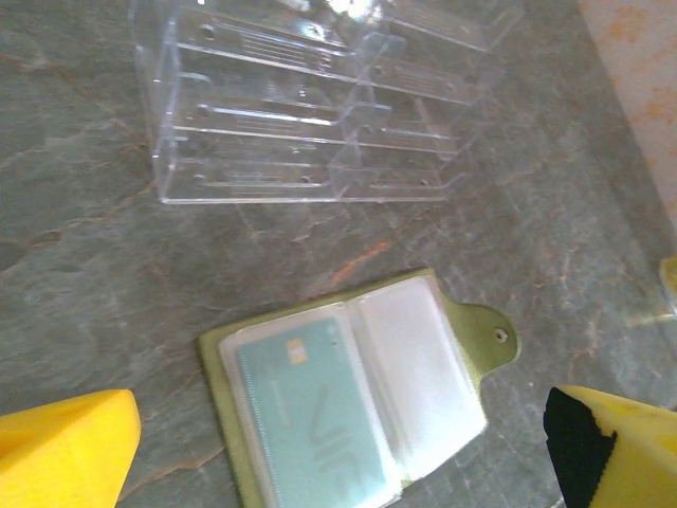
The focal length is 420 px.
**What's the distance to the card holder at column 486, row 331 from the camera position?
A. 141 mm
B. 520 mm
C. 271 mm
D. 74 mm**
C. 271 mm

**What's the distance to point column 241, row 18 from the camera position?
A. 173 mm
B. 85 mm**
A. 173 mm

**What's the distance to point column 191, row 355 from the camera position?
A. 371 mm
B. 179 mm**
B. 179 mm

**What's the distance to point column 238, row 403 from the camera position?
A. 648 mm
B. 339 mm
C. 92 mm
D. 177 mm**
D. 177 mm

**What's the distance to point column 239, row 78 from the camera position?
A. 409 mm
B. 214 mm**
B. 214 mm

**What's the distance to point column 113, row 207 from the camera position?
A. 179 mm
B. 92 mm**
A. 179 mm

